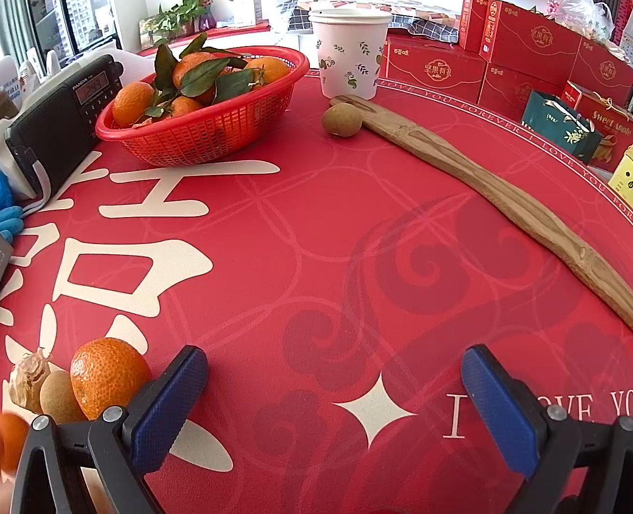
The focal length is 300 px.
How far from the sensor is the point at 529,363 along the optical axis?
10.3cm

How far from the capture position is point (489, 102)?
0.977m

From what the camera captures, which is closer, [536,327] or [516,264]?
[536,327]

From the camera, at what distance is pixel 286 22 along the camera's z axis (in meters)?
1.035

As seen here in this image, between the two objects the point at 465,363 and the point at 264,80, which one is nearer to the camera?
the point at 465,363

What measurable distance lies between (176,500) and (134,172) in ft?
0.727

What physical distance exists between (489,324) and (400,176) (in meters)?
0.104

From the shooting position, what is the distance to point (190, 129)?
0.153 m

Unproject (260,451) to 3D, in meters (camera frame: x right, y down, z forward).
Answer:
(-0.021, 0.070, 0.092)

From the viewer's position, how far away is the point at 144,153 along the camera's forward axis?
16.9 cm

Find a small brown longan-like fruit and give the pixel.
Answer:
(59, 396)

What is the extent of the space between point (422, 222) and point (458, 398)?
0.301 ft

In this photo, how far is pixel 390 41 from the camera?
0.938 m

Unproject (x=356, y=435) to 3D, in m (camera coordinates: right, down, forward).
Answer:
(0.014, 0.064, 0.094)

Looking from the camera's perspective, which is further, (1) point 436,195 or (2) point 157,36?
(2) point 157,36

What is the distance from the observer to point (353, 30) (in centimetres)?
18.6

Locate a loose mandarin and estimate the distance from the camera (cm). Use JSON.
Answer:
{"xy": [108, 381], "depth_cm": 7.8}

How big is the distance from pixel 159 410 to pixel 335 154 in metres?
0.176

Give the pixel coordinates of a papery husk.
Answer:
(30, 378)

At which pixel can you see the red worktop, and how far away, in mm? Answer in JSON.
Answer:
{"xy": [291, 248], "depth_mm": 147}

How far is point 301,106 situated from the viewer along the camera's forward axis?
242mm
